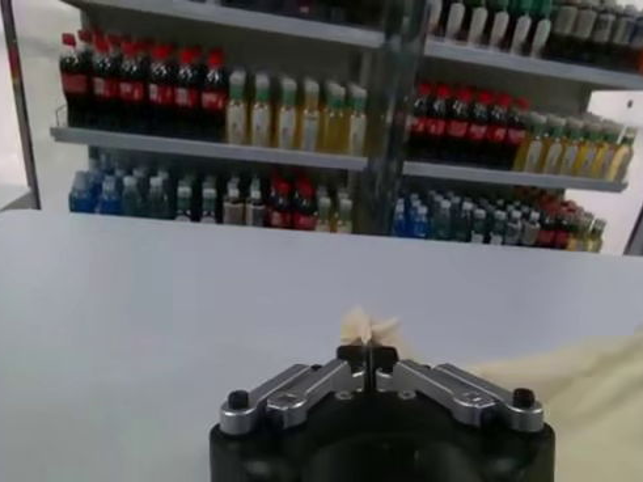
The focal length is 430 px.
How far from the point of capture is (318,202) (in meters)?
1.413

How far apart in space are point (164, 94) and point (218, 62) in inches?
6.92

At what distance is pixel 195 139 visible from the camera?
1.272 metres

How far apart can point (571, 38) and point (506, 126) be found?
33.3 cm

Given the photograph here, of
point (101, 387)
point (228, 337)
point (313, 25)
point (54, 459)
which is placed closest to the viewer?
point (54, 459)

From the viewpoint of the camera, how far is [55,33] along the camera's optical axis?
1475 mm

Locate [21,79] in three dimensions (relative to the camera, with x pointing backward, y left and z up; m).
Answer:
(-1.089, 0.733, 0.395)

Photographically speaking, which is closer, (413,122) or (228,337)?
(228,337)

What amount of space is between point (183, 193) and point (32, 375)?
1102mm

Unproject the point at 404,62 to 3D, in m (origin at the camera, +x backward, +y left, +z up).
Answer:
(-1.188, -0.229, 0.492)

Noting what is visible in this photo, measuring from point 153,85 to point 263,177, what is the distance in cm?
44.8

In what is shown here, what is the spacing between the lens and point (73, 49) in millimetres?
1179

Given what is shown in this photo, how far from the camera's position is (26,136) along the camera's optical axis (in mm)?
1140

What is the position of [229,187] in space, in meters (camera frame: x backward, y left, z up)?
(-1.401, 0.291, 0.169)

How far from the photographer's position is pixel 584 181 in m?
1.479

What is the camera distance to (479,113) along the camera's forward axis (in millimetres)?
1381

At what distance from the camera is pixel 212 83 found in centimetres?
123.8

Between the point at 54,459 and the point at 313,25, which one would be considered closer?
the point at 54,459

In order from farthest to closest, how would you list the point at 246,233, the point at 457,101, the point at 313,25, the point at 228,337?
the point at 457,101 > the point at 313,25 > the point at 246,233 > the point at 228,337

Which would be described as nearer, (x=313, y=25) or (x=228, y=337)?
(x=228, y=337)

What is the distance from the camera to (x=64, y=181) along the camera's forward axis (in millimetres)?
1636

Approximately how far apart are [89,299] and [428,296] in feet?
1.032

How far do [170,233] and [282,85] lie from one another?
0.895 metres
